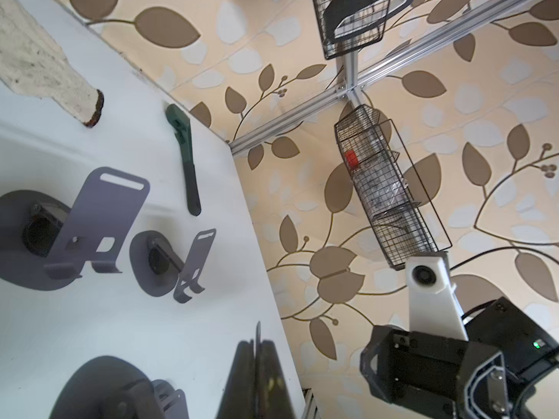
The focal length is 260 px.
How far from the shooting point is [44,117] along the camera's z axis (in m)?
0.25

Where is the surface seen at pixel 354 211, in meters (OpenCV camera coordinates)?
(0.216, 0.006, 0.778)

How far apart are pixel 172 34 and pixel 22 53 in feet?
0.93

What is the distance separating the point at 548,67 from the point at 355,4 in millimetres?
651

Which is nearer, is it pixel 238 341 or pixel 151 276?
pixel 151 276

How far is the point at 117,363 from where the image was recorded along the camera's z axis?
23.8 centimetres

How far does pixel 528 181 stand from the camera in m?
0.68

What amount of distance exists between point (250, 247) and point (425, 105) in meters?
0.62

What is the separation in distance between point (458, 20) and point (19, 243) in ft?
3.36

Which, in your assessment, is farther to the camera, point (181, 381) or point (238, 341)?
point (238, 341)

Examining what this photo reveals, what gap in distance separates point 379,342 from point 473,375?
7.7 cm

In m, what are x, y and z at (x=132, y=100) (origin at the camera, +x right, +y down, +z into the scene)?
(-0.247, -0.171, 0.411)

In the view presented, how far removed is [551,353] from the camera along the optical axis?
299 mm

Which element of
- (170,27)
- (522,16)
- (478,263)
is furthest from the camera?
(522,16)

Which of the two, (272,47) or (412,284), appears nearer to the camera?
(412,284)

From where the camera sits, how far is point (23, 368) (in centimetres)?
17.1

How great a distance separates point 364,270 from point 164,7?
727mm

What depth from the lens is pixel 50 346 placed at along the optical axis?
19.1 centimetres

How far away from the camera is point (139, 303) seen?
28.5cm

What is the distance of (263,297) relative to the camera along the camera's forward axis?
2.088 feet

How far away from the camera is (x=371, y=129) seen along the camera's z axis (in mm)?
744

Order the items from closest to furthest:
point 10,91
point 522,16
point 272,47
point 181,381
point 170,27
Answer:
point 10,91 < point 181,381 < point 170,27 < point 272,47 < point 522,16

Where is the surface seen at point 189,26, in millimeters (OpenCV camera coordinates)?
(-170, -323, 469)
